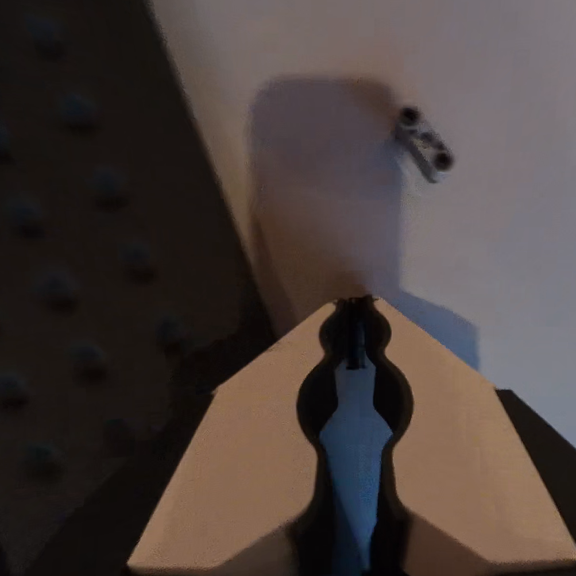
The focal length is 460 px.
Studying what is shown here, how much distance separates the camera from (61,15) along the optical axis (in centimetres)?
14.9

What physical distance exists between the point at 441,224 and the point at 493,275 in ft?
0.081

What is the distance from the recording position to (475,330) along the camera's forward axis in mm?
149

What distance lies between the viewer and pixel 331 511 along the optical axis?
147 mm

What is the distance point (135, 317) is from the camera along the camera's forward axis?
0.142 meters

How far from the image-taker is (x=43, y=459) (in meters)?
0.142

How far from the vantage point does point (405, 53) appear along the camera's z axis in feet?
0.513

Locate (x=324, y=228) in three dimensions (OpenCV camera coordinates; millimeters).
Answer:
(14, -19, 157)

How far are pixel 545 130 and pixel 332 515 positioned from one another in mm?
147

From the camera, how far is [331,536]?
0.144 meters

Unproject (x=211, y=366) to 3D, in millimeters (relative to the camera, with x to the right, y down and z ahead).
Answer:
(-21, 24, 139)

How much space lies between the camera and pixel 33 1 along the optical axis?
150 millimetres

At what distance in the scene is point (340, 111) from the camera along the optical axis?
0.158m

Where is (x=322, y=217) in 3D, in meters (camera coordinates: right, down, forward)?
(0.014, -0.022, 0.157)

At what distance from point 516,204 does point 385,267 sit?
49 mm
